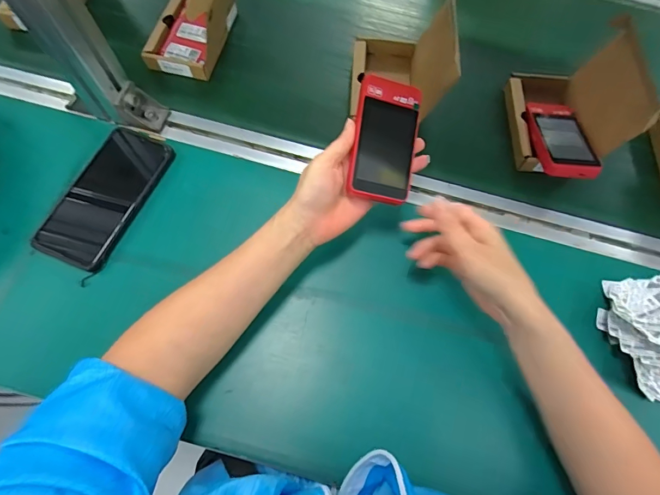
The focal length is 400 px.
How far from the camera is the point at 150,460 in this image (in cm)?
27.1

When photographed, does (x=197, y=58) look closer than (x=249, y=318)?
No

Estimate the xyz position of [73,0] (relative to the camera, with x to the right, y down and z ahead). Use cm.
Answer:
(-23.3, -22.5, 37.3)

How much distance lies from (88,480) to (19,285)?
0.277 metres

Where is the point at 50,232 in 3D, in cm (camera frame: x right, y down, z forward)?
(-29.2, -1.6, 43.1)

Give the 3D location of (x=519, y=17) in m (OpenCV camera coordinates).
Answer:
(0.317, -0.385, 0.656)

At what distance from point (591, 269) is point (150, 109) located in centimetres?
55.3

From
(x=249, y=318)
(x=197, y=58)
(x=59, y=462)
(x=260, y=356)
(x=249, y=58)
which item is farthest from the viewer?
(x=249, y=58)

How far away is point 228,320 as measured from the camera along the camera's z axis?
0.348 m

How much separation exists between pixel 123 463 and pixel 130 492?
1.7 cm

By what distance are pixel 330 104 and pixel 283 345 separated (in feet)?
1.296

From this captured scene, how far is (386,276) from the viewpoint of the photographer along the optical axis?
44.5cm

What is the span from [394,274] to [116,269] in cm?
29.7

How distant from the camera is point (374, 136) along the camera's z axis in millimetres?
386

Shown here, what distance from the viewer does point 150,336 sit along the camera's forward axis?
32.7 cm

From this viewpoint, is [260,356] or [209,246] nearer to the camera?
[260,356]

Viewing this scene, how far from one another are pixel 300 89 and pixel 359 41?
0.125m

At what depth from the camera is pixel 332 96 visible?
0.639m

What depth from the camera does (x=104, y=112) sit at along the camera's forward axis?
1.564 feet

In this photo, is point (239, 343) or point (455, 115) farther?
point (455, 115)

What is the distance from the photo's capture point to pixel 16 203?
0.449 m

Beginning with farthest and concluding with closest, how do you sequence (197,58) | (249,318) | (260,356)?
(197,58) → (260,356) → (249,318)

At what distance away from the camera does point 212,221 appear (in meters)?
0.468
